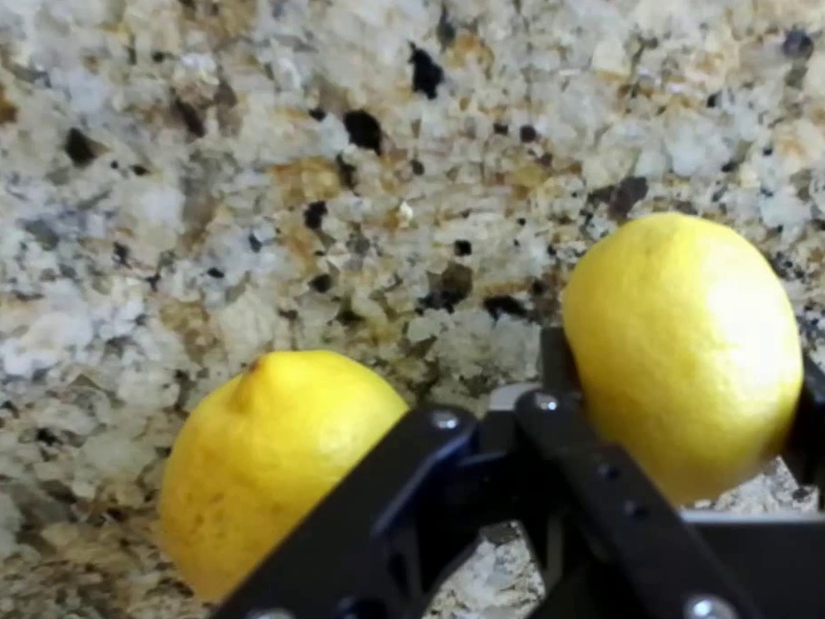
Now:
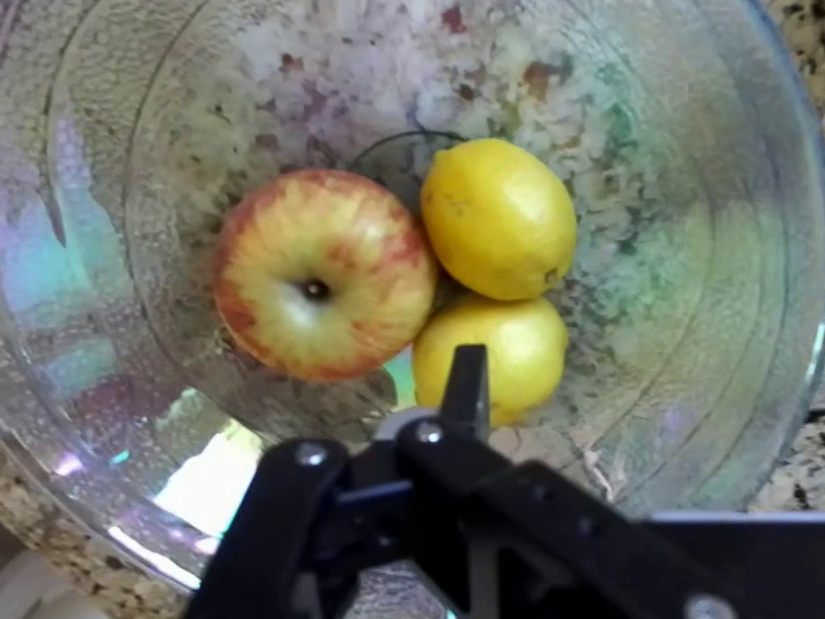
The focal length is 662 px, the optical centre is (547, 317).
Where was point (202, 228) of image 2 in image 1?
out of view
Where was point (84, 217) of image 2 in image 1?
out of view
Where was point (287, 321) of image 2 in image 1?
out of view
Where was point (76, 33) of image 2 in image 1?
out of view
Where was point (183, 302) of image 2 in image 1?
out of view
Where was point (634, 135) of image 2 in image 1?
out of view
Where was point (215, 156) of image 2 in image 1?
out of view
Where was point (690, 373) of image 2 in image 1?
out of view
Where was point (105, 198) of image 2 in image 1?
out of view
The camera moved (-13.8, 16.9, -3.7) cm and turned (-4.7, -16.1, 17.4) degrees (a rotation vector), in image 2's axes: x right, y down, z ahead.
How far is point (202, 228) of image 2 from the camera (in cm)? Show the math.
Same point in image 1: out of view, so can't triangulate
Estimated depth ≈ 30.5 cm
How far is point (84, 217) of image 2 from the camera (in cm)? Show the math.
Same point in image 1: out of view, so can't triangulate
Estimated depth ≈ 26.6 cm
